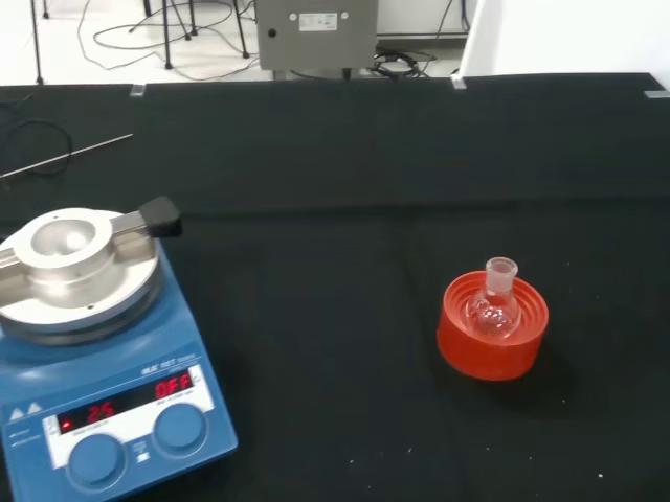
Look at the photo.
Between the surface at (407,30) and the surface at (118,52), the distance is 1.19 m.
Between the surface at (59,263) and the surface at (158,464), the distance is 0.18 m.
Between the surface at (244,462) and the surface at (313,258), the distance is 0.25 m.
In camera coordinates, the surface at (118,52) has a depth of 2.64 m.
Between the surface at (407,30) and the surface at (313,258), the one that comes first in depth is the surface at (313,258).
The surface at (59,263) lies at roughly 0.51 m from the camera.
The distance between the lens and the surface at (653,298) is 0.67 m.
